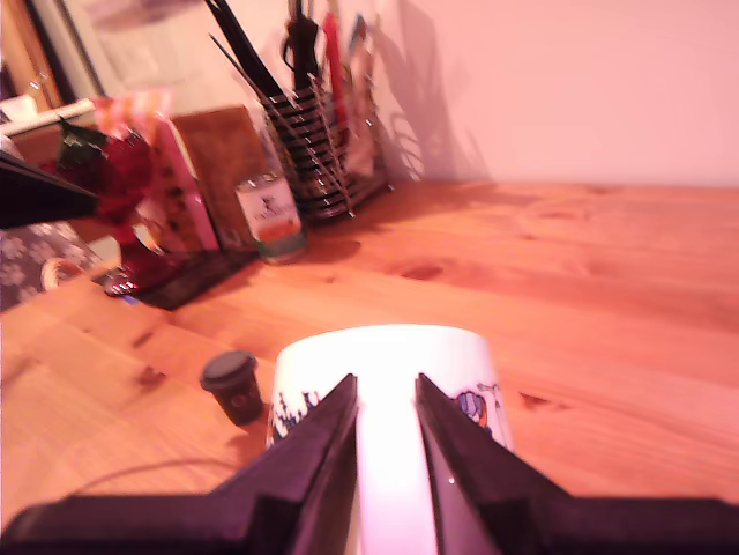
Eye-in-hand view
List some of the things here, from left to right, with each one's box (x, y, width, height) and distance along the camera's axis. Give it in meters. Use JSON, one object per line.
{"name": "red glass goblet", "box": [54, 132, 130, 164], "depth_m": 0.542}
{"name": "wooden cutting board", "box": [173, 106, 93, 144], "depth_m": 0.575}
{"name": "small black cup", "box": [201, 350, 62, 76], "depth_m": 0.324}
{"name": "tin can", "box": [237, 172, 69, 92], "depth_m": 0.534}
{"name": "black wire basket", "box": [261, 76, 129, 144], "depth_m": 0.613}
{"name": "white mug", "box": [268, 325, 245, 230], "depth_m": 0.110}

